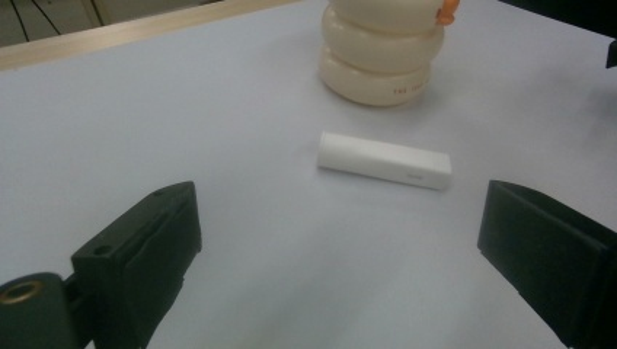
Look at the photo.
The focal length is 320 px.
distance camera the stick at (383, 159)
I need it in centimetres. 21 cm
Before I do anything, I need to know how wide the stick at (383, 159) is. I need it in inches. 1 in
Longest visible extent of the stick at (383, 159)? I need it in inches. 3 in
